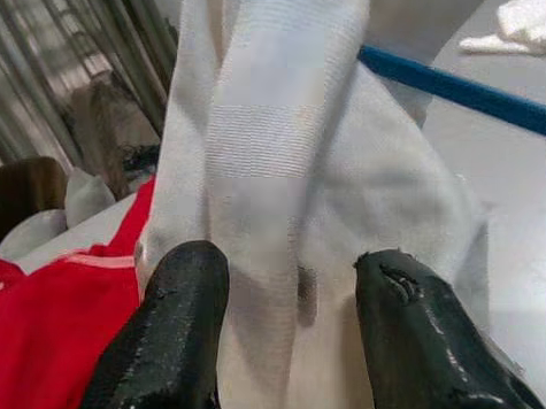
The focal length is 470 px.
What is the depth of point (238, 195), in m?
0.10
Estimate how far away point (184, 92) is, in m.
0.13
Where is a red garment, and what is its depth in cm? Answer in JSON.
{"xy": [14, 341], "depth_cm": 24.7}
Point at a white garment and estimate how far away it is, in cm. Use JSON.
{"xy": [294, 164], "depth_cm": 10.1}
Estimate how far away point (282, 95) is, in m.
0.10
